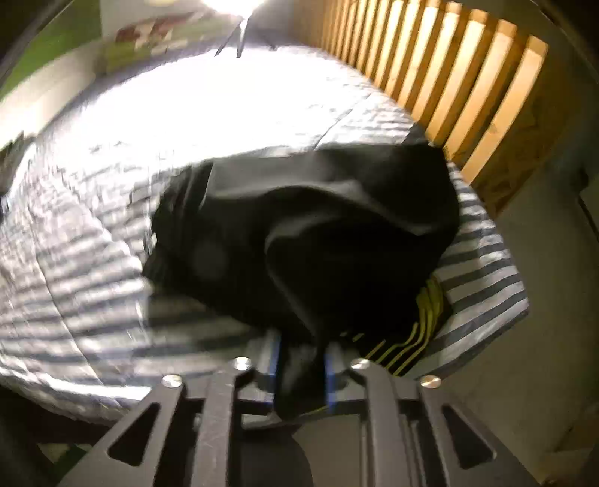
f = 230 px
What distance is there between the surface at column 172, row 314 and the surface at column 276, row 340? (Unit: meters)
roughly 0.092 meters
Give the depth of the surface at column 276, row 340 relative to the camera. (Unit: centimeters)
About 9.8 centimeters from the camera.
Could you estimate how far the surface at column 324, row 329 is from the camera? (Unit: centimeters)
About 9.9 centimeters.
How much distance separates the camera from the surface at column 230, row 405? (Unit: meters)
Roughly 0.057 meters from the viewpoint.
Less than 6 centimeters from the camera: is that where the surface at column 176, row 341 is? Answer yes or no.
No.
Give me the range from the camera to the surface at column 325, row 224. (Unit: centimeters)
The camera is 10.0 centimeters from the surface at column 325, row 224.
